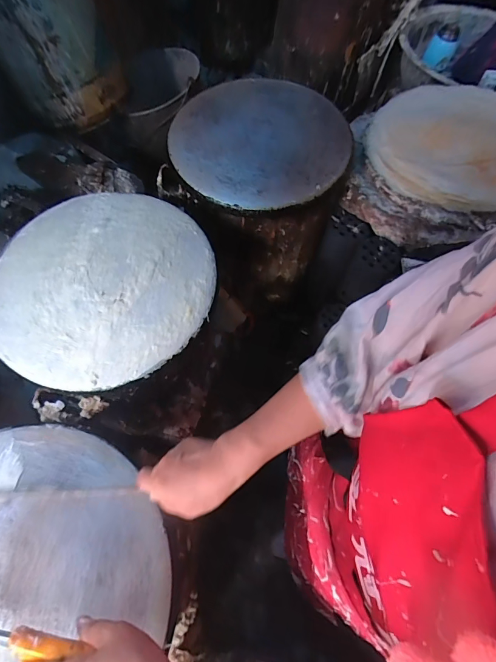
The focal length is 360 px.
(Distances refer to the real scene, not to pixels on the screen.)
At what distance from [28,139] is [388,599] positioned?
3.786 ft

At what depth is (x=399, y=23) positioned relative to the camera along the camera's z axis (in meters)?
1.125

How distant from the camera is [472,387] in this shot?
233mm

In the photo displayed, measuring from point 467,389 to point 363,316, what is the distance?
155mm

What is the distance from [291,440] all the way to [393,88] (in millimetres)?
1426

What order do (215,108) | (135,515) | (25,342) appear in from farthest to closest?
(215,108) > (25,342) > (135,515)

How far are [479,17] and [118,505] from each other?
1.838 m

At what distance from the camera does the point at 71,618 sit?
16.19 inches

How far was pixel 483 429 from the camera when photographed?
21.0 cm

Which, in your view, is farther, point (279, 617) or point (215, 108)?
point (279, 617)

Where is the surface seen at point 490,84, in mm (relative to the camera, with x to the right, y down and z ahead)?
(778, -793, 1158)

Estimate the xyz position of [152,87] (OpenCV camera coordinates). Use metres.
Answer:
(-0.309, -0.788, 1.145)

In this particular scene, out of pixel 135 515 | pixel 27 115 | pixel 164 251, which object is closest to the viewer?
pixel 135 515

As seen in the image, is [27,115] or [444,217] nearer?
[444,217]

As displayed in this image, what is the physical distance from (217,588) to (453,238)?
1198mm

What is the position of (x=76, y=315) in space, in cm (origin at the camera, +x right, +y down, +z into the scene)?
(-26.7, -2.5, 56.2)

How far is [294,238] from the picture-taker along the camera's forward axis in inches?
31.92

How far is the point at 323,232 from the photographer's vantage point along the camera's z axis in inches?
36.88

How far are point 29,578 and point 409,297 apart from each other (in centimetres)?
51.3

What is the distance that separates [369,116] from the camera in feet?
3.043

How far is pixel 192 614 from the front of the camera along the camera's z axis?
0.739m

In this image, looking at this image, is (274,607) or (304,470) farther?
(274,607)

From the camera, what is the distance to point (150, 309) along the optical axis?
577 millimetres
